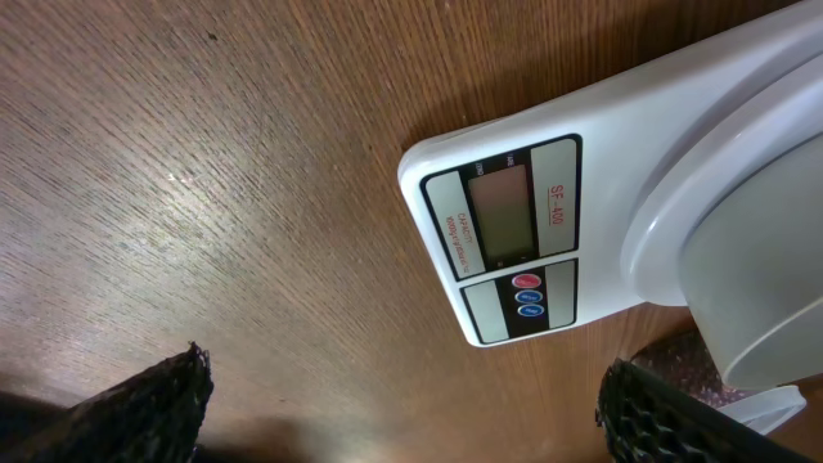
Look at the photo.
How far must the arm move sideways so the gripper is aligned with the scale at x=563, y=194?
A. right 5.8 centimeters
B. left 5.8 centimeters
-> A
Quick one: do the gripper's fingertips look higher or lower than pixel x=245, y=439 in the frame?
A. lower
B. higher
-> B
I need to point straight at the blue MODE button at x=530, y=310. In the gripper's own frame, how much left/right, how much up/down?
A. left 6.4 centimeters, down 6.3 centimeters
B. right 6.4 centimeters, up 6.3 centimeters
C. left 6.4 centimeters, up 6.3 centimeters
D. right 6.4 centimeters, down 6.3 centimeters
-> D
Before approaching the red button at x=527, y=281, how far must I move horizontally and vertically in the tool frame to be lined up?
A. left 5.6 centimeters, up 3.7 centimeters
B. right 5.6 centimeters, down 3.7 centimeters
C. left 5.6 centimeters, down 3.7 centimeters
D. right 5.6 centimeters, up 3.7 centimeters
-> B
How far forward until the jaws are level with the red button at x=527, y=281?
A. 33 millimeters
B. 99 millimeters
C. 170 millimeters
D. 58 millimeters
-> B
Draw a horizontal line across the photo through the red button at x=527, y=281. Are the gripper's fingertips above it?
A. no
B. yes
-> A
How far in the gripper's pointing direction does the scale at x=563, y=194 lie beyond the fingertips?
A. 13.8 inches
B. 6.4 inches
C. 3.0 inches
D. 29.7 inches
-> C
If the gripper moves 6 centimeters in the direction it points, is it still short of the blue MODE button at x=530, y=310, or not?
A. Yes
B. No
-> A
